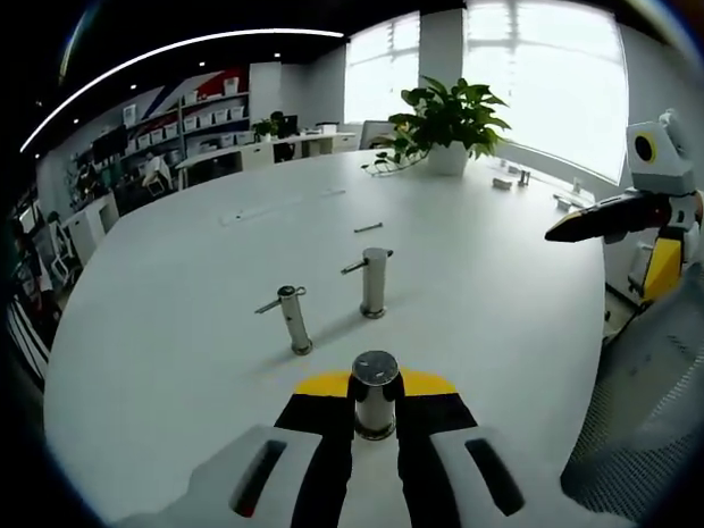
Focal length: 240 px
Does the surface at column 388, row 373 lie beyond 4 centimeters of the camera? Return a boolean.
true

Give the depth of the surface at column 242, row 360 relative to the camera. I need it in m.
Close to 0.180 meters.

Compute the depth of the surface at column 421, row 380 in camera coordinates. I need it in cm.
Roughly 9.0 centimeters.

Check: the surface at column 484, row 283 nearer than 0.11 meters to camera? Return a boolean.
false

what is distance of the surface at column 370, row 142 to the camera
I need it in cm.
I'd estimate 184.9 centimeters.

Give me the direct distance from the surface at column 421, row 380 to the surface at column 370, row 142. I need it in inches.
Roughly 81.4 inches.

